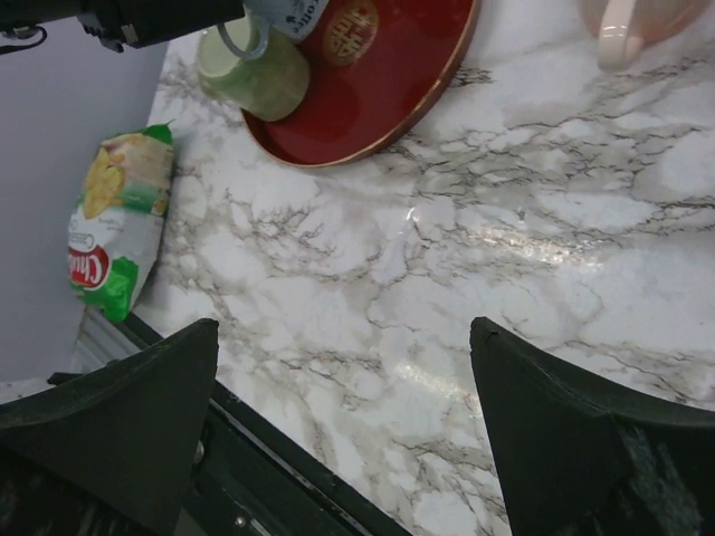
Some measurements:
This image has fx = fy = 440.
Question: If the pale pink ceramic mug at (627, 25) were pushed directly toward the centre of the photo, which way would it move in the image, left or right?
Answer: left

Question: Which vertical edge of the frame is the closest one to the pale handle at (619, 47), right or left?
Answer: right

